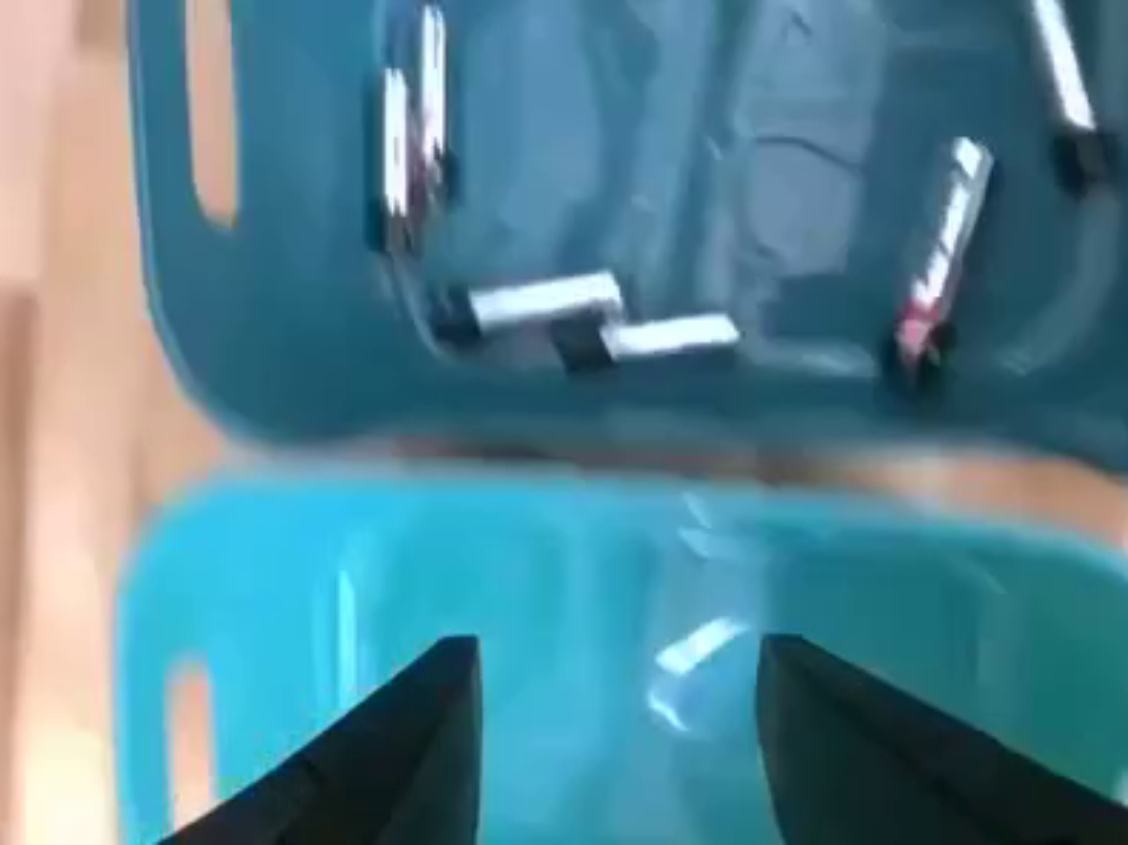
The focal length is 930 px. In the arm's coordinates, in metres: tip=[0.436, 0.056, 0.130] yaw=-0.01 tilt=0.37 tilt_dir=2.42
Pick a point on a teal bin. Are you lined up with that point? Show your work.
Teal bin: at (643, 717)
Going straight down, the gripper lands at: (733, 528)
Error right in the image ≈ -0.023 m
Error up in the image ≈ -0.052 m
Image right, in the arm's axes = (cos(yaw), sin(yaw)) = (cos(-0.01), sin(-0.01)) = (1.000, -0.010)
Image up, in the arm's axes = (-sin(yaw), cos(yaw)) = (0.010, 1.000)
Move = error right * image right + error up * image up = -0.023 * (1.000, -0.010) + (-0.052) * (0.010, 1.000) = (-0.024, -0.052) m
Goal = tip + move = (0.436, 0.056) + (-0.024, -0.052) = (0.412, 0.004) m
Distance to move = sqrt((-0.024)^2 + (-0.052)^2) = 0.057 m
Lined up (within 0.02 m)? 0.057 >= 0.02, so no
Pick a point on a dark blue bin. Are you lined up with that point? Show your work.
Dark blue bin: at (761, 258)
Going straight down, the gripper lands at: (733, 528)
Error right in the image ≈ 0.004 m
Error up in the image ≈ 0.066 m
Image right, in the arm's axes = (cos(yaw), sin(yaw)) = (cos(-0.01), sin(-0.01)) = (1.000, -0.010)
Image up, in the arm's axes = (-sin(yaw), cos(yaw)) = (0.010, 1.000)
Move = error right * image right + error up * image up = 0.004 * (1.000, -0.010) + 0.066 * (0.010, 1.000) = (0.005, 0.066) m
Goal = tip + move = (0.436, 0.056) + (0.005, 0.066) = (0.441, 0.122) m
Distance to move = sqrt(0.005^2 + 0.066^2) = 0.066 m
Lined up (within 0.02 m)? 0.066 >= 0.02, so no
